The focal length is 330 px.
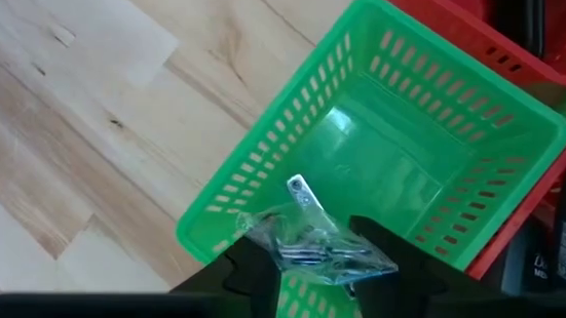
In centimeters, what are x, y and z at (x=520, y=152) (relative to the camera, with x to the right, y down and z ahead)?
(11.3, -0.3, 15.7)

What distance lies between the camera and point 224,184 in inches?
6.53

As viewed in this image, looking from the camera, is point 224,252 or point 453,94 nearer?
point 224,252

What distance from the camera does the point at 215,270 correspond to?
66mm

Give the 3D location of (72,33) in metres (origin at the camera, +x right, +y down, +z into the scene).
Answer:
(-0.157, -0.093, 0.249)

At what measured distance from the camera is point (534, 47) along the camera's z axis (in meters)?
0.18

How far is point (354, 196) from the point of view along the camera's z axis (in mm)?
208

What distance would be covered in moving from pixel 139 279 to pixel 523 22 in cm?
28.0

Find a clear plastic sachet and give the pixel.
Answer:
(309,241)

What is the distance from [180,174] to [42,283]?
5.00 inches

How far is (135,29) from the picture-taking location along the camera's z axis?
0.793 ft

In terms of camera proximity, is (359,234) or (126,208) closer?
(359,234)

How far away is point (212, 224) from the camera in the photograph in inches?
6.81

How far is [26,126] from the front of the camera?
247 mm

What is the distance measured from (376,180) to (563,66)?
0.346 feet

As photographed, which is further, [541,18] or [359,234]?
[541,18]

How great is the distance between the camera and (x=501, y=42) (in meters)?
0.15
